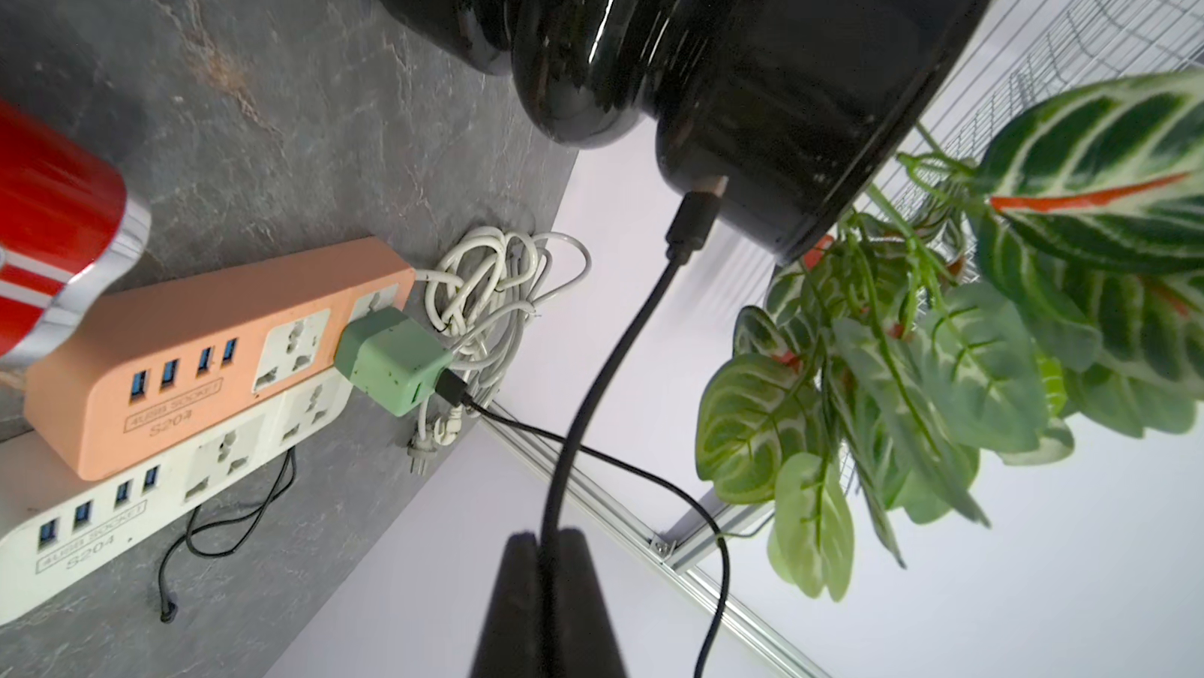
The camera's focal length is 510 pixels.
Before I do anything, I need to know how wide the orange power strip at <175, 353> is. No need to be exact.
Looks like 57 mm.
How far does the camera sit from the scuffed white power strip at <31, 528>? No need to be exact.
Approximately 156 mm.
